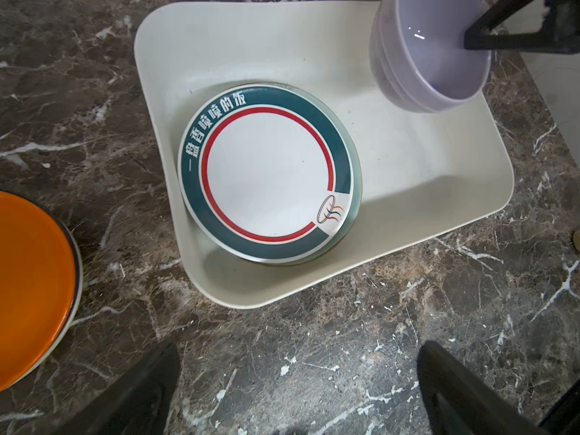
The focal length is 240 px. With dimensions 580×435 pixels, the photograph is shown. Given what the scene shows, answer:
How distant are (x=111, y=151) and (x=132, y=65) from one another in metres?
0.098

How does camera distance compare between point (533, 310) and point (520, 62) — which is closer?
point (533, 310)

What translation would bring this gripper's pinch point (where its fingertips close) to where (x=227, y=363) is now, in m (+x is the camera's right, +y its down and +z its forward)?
(-0.063, 0.084, 0.149)

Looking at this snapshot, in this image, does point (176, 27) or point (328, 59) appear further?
point (328, 59)

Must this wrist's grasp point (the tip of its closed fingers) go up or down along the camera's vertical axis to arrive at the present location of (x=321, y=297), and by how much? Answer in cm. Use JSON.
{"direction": "down", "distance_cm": 3.4}

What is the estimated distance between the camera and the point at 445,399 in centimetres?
7.7

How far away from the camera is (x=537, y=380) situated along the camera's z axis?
32.1cm

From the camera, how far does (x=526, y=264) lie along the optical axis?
1.163 feet

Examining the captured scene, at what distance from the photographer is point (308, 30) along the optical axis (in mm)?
280

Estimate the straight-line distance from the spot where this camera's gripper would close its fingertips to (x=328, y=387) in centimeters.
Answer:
20.7

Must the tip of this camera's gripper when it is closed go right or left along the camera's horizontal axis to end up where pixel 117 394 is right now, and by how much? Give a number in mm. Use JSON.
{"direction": "left", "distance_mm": 50}

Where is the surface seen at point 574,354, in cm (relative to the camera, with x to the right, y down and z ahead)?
(41.8, 18.8, 34.4)

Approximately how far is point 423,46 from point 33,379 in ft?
1.460

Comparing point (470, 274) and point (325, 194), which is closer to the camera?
point (325, 194)

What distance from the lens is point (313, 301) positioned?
0.273 metres

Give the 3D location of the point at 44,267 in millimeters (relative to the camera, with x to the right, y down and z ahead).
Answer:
(-203, 39, 209)

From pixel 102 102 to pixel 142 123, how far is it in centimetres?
4.3

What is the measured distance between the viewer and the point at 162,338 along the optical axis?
9.23 inches

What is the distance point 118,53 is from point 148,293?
247 millimetres

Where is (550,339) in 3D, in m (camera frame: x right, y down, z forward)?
(0.377, 0.164, 0.339)

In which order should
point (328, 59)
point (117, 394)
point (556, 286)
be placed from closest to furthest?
point (117, 394), point (328, 59), point (556, 286)

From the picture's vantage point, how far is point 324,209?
0.266 m

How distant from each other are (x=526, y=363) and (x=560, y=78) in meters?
0.505

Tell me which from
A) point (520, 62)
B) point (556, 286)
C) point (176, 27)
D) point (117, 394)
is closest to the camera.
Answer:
point (117, 394)

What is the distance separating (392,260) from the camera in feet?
0.998

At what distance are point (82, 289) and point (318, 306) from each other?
0.228 meters

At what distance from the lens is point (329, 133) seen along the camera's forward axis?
281 millimetres
